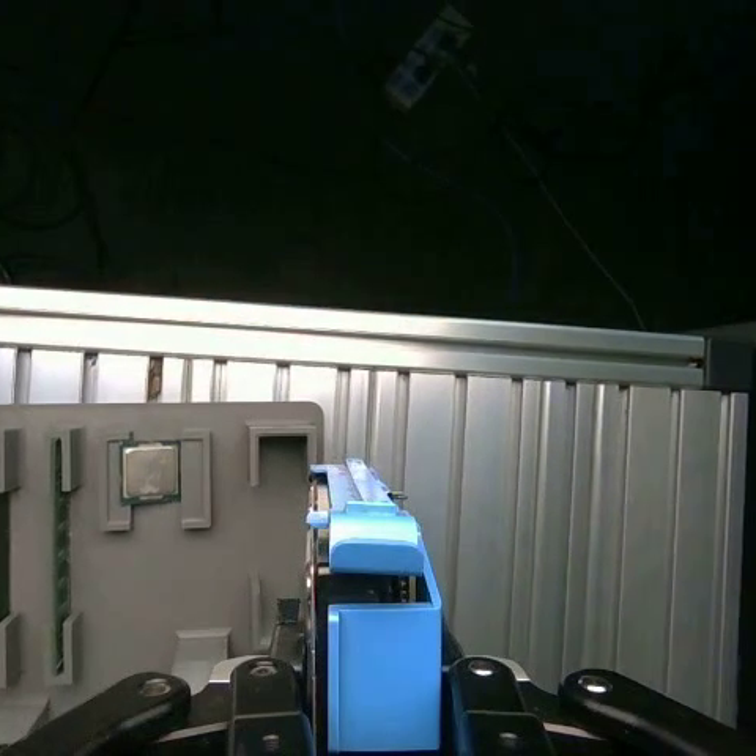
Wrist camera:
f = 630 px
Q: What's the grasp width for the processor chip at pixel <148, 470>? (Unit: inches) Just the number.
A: 1.3
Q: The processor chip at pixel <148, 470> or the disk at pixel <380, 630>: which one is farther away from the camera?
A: processor chip
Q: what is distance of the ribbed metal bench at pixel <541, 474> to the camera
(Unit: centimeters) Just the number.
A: 42.3
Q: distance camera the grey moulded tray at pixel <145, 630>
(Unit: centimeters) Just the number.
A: 37.8
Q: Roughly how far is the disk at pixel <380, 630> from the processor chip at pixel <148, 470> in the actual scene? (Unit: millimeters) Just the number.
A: 286
